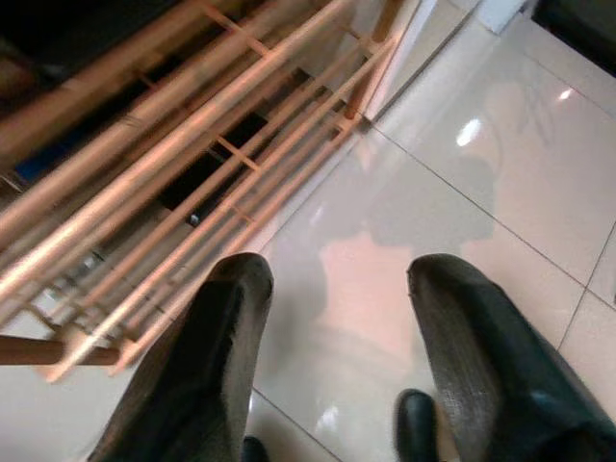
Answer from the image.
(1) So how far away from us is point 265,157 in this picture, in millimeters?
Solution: 611 mm from the camera.
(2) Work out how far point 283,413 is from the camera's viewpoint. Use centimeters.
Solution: 67.3 cm or so.
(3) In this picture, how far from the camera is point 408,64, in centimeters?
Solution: Roughly 77.6 cm from the viewpoint.
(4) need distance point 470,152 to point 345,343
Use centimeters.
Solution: Roughly 50.5 cm.
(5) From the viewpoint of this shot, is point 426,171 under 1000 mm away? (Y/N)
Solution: Y
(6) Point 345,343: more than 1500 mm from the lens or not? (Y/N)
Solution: N
